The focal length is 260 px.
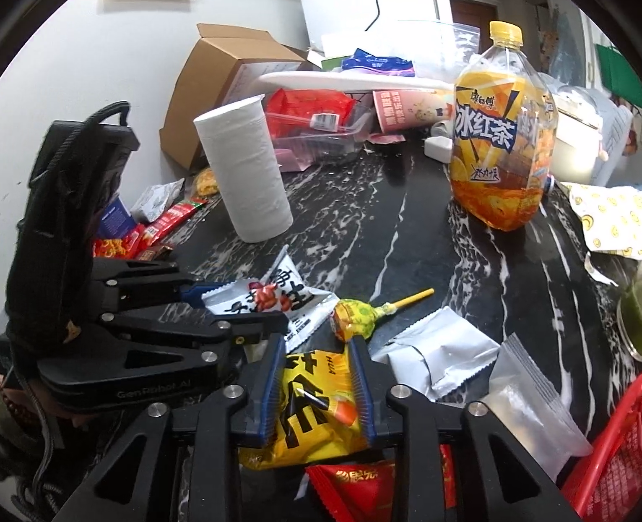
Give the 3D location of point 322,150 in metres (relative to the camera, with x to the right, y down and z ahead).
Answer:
(0.002, -0.159, 0.347)

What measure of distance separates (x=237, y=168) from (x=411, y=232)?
0.161 metres

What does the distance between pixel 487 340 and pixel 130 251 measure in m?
0.347

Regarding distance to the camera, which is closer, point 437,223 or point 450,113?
point 437,223

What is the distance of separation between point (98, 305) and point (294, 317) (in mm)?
123

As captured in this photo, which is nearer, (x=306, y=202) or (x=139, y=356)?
(x=139, y=356)

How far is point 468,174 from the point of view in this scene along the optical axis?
208 mm

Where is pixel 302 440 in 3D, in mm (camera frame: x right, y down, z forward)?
(-7, 70, 83)

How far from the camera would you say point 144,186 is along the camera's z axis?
37.5 cm

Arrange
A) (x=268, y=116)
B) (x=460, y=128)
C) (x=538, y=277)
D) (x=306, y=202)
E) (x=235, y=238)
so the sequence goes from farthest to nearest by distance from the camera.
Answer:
(x=268, y=116), (x=306, y=202), (x=235, y=238), (x=460, y=128), (x=538, y=277)

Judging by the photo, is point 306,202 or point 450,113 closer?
point 306,202

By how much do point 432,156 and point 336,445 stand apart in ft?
1.219

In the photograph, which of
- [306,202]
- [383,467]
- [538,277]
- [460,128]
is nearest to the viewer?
[383,467]

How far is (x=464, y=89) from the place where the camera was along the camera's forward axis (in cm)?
16.1

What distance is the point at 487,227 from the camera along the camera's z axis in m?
0.214

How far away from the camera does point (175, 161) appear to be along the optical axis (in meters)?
0.428

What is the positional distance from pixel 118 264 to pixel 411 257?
0.221 m

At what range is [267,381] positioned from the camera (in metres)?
0.082

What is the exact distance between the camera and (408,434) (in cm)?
5.6

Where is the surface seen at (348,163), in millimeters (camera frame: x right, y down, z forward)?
(40, -140, 351)

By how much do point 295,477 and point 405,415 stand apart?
84 mm

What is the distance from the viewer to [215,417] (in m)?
0.060

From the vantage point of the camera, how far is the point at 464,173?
0.212 meters
